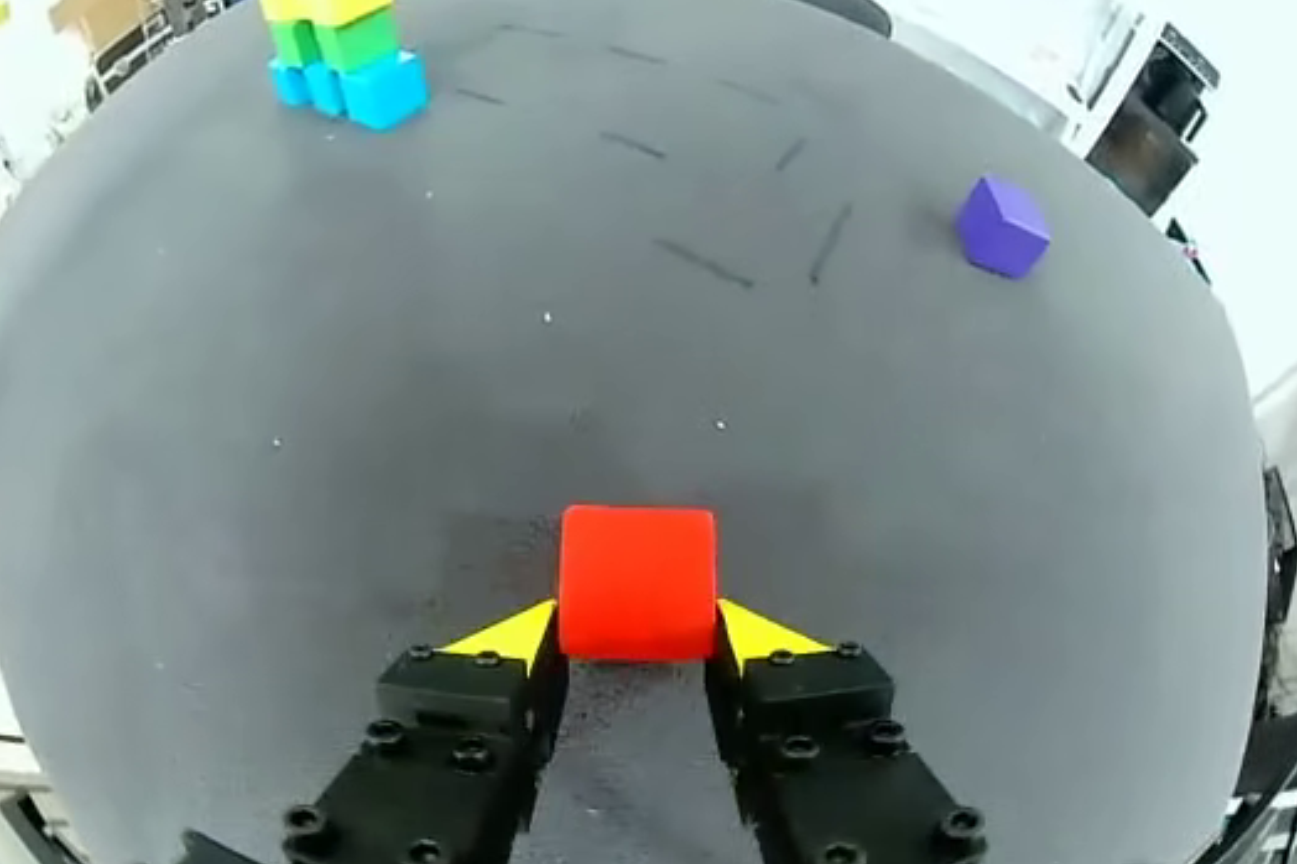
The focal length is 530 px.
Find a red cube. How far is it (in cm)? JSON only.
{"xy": [634, 578], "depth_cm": 9.6}
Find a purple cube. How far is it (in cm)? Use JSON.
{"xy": [1003, 236], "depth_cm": 16.8}
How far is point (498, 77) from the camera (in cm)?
21.9
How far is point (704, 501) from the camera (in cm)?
13.2
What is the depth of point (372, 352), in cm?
14.3
